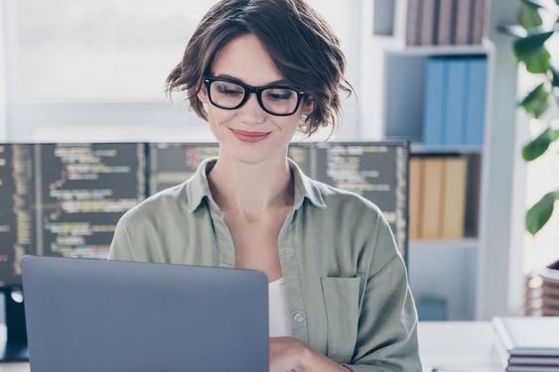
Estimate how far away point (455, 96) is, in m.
3.191
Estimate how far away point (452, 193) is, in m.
3.229
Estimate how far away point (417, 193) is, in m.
3.234
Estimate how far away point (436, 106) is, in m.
3.199
